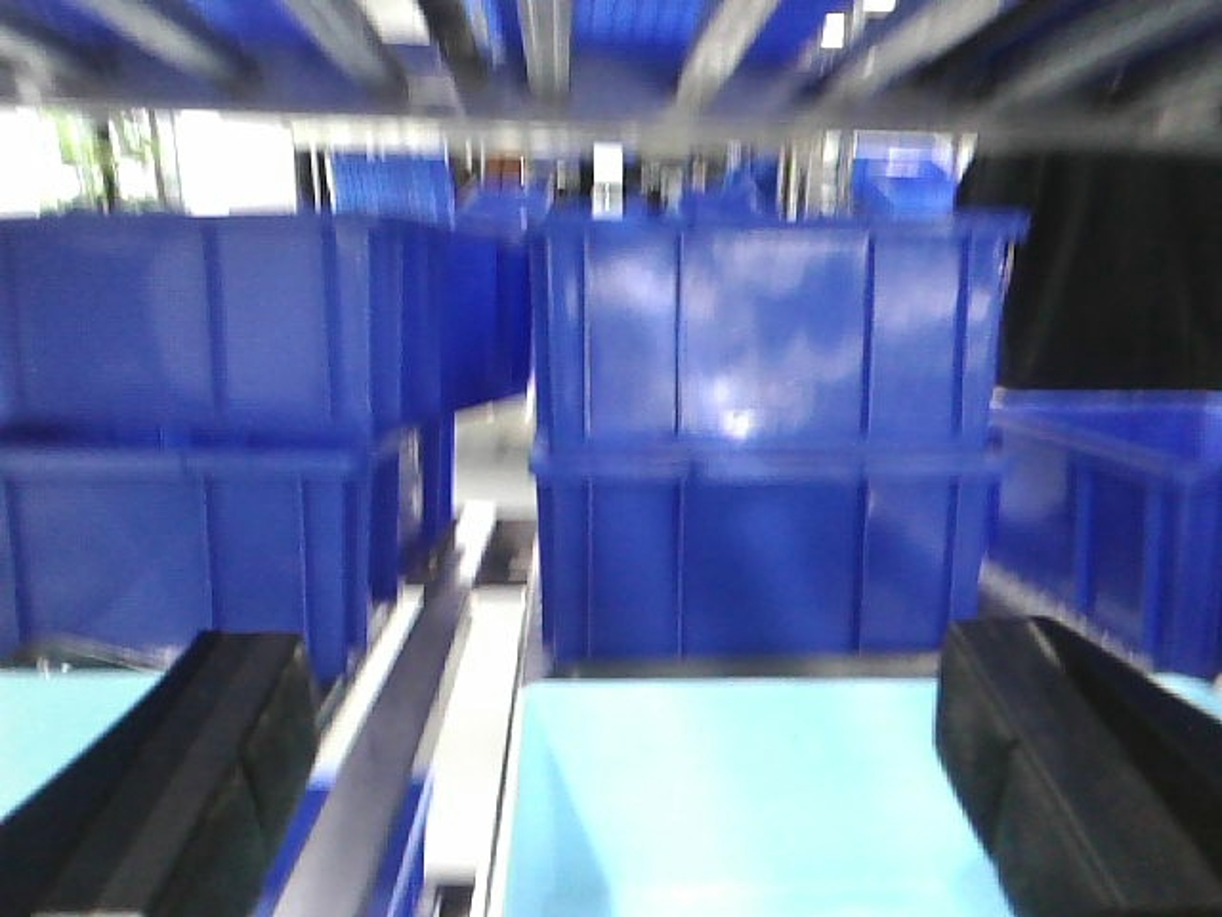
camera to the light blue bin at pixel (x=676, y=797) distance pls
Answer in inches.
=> 17.1 inches
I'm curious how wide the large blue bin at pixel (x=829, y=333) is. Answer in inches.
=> 6.1 inches
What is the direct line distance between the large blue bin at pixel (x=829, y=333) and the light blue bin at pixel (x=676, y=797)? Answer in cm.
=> 35.5 centimeters
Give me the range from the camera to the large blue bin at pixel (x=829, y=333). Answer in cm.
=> 66.8 centimeters
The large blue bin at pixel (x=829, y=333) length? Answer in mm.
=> 325 millimeters
